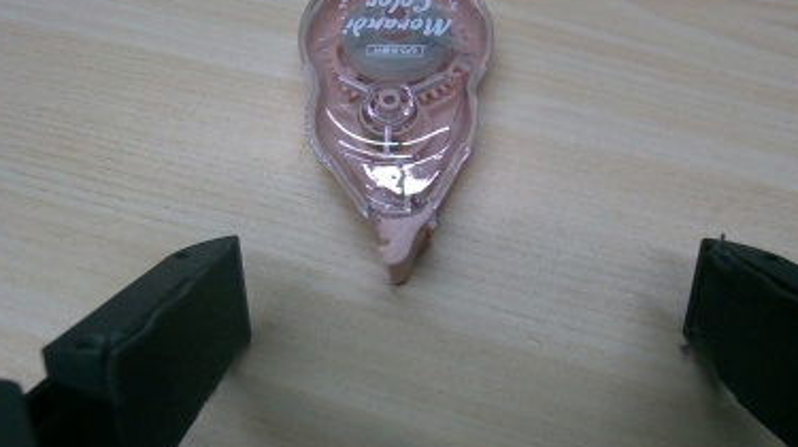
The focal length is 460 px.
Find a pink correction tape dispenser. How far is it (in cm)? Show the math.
Location: (396, 26)
Edge pixels: (307, 125), (473, 125)
Apparent size = 473 − 307 = 166 px
True size ≈ 4.0 cm
Distance = focal length × true size ÷ apparent size = 460 × 4.0 ÷ 166 = 11.1 cm
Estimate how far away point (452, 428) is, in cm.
9.0
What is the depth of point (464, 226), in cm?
11.0
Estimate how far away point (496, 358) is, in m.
0.10
